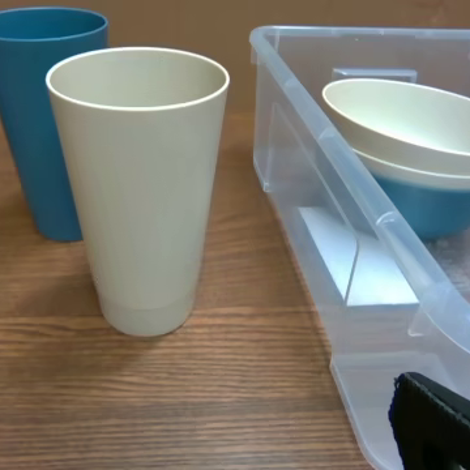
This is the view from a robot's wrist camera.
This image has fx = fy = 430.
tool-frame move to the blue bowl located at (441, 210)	7.6 inches right, then 2.0 inches down, then 8.9 inches forward
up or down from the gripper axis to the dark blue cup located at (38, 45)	up
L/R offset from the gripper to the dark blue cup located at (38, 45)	3.5 inches left
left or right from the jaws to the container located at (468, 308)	right
